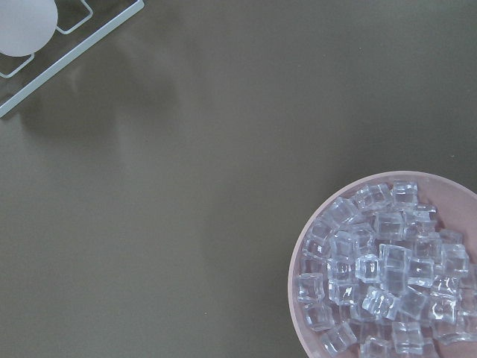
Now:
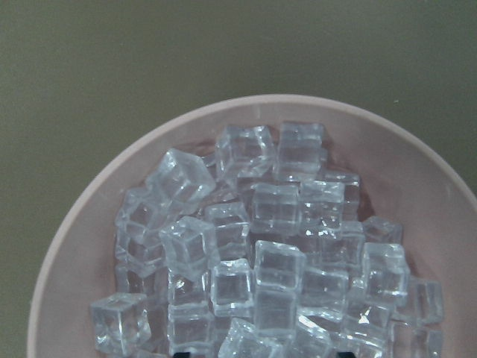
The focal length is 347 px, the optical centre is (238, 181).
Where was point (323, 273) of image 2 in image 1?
[418, 261]
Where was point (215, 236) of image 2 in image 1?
[358, 241]
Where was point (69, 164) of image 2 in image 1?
[253, 202]
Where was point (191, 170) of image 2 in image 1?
[348, 207]
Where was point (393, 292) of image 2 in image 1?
[459, 270]
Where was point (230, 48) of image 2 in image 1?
[344, 129]
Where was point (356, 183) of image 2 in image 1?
[434, 211]
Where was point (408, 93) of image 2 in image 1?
[460, 150]
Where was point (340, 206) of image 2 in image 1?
[426, 224]
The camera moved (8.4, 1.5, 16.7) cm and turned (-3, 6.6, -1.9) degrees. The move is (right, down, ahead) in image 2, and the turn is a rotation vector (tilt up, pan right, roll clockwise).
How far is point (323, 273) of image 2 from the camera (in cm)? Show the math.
In image 1: (418, 261)
Lens distortion: small
Without the rotation = (418, 261) rotated by (3, -6.6, 1.9) degrees = (366, 244)
Shift in x = 366 - 323 = 43 px
Pixels from centre = 366 - 238 = 128 px
Depth = (focal length * move right - pixels from centre * move ahead) / shift = (347 * 8.4 - 128 * 16.7) / 43 = (2914.8 - 2137.6) / 43 = 777.2 / 43 = 18.1 cm
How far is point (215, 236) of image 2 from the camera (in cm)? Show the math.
In image 1: (358, 241)
Lens distortion: small
Without the rotation = (358, 241) rotated by (3, -6.6, 1.9) degrees = (312, 224)
Shift in x = 312 - 215 = 97 px
Pixels from centre = 312 - 238 = 74 px
Depth = (focal length * move right - pixels from centre * move ahead) / shift = (347 * 8.4 - 74 * 16.7) / 97 = (2914.8 - 1235.8) / 97 = 1679 / 97 = 17.3 cm
